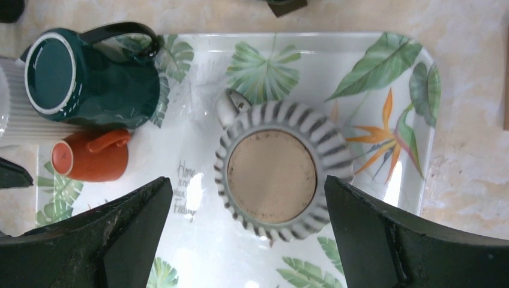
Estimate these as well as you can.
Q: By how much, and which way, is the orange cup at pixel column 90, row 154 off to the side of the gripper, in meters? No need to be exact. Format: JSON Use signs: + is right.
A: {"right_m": -0.17}
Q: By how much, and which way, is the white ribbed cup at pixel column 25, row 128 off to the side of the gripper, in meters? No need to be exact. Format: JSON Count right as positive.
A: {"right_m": -0.22}
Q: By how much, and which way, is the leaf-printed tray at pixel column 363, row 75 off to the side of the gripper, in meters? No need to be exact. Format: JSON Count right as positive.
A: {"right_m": 0.09}
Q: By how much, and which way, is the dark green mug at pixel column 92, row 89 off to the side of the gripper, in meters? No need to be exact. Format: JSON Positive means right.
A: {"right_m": -0.13}
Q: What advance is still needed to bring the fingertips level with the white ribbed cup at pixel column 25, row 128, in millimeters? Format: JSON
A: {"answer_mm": 94}
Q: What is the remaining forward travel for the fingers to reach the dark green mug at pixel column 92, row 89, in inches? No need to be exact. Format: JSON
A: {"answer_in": 4}
